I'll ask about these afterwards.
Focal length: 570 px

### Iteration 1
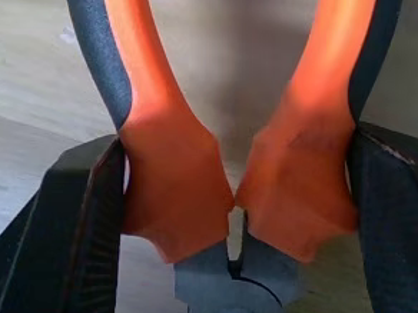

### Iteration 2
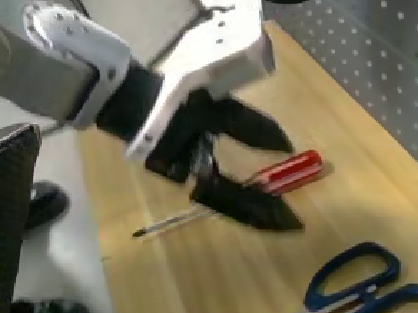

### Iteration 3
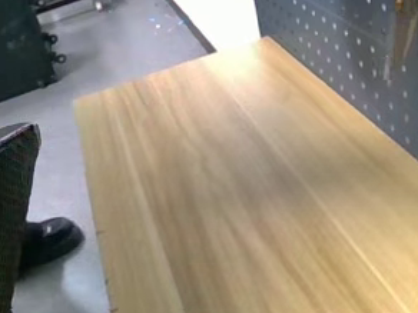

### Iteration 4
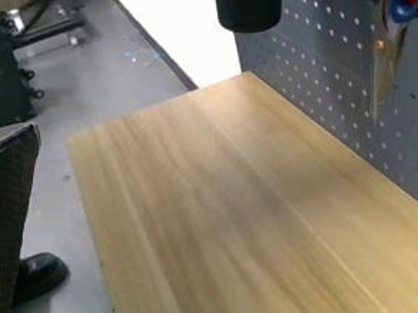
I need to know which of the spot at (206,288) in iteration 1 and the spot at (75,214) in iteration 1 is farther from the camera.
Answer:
The spot at (206,288) in iteration 1
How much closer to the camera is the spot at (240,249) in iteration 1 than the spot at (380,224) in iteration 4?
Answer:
0.406 m
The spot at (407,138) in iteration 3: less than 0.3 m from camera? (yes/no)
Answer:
No
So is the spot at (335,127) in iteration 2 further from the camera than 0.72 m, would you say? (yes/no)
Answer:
No
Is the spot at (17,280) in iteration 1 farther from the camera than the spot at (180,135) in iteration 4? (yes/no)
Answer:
No
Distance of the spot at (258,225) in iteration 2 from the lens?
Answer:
Approximately 0.364 m
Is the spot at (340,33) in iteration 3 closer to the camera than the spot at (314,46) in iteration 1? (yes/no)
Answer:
No
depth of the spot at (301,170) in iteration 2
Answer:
Approximately 0.507 m
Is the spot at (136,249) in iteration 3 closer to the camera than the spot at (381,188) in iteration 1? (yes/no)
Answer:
No
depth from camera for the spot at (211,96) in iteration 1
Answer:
Approximately 0.121 m
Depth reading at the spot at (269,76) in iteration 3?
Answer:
Approximately 0.684 m
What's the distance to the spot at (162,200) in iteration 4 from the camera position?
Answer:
Approximately 0.596 m
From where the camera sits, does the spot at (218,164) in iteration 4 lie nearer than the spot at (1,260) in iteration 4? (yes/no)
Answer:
No
